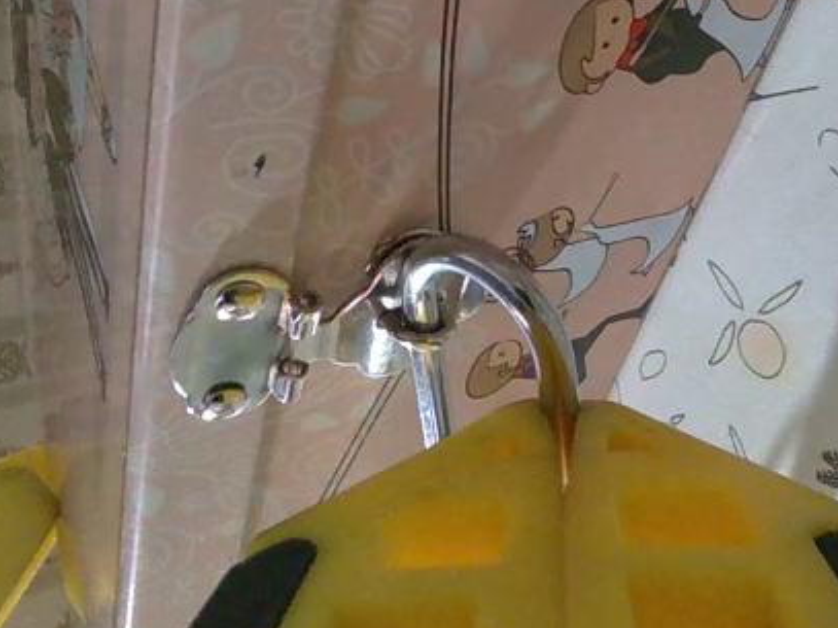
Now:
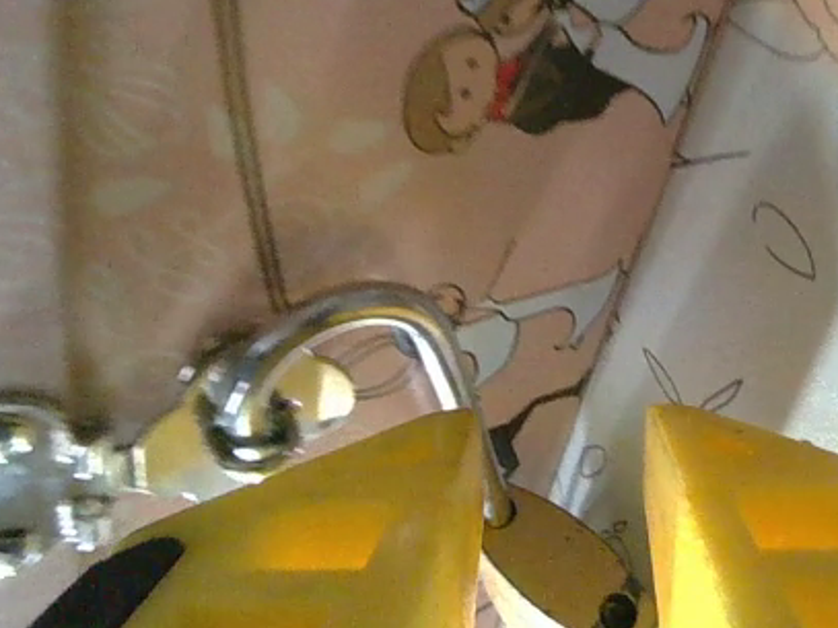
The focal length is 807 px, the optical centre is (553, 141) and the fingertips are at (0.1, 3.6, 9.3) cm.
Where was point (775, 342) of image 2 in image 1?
[833, 246]
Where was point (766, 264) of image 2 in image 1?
[829, 181]
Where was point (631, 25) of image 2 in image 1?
out of view
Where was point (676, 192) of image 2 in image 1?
[752, 124]
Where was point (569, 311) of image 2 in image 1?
[646, 240]
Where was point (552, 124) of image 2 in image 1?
[662, 76]
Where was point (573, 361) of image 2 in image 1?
[642, 285]
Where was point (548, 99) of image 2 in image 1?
[663, 54]
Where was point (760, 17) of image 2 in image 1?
out of view
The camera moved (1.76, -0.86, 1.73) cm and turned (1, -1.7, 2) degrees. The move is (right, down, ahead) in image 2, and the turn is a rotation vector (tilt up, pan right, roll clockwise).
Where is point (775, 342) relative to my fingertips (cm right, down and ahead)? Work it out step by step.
Same point in image 1: (833, 246)
Lens distortion: small
With the camera's turn undone = (833, 246) rotated by (-1, 1.7, -2) degrees = (865, 251)
Shift in y = 251 − 342 = -91 px
Pixels from centre = 251 − 141 = 110 px
Depth = (focal length × move down − pixels from centre × move ahead) ÷ shift = (807 × (-0.86) − 110 × 1.73) ÷ (-91) = (-694.02 − 190.3) ÷ (-91) = -884.32 ÷ (-91) = 9.7 cm
Right of the camera = (x − centre x) × depth ÷ focal length = (775 − 553) × 9.7 ÷ 807 = 2.7 cm
Down from the camera = (y − centre y) × depth ÷ focal length = (342 − 141) × 9.7 ÷ 807 = 2.4 cm
From the fingertips = (right, down, depth) − fingertips = (2.7, 2.4, 9.7) − (0.1, 3.6, 9.3) = (2.6, -1.2, 0.4) cm
If I closed now, would that point be between the fingertips? maybe
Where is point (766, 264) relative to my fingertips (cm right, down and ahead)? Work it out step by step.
Same point in image 1: (829, 181)
Lens distortion: small
With the camera's turn undone = (829, 181) rotated by (-1, 1.7, -2) degrees = (858, 185)
Shift in x = 858 − 766 = 92 px
Pixels from centre = 858 − 553 = 305 px
Depth = (focal length × move right − pixels from centre × move ahead) ÷ shift = (807 × 1.76 − 305 × 1.73) ÷ 92 = (1420.32 − 527.65) ÷ 92 = 892.67 ÷ 92 = 9.7 cm
Right of the camera = (x − centre x) × depth ÷ focal length = (766 − 553) × 9.7 ÷ 807 = 2.6 cm
Down from the camera = (y − centre y) × depth ÷ focal length = (264 − 141) × 9.7 ÷ 807 = 1.5 cm
From the fingertips = (right, down, depth) − fingertips = (2.6, 1.5, 9.7) − (0.1, 3.6, 9.3) = (2.5, -2.1, 0.4) cm
If I closed now, would that point be between the fingertips? maybe
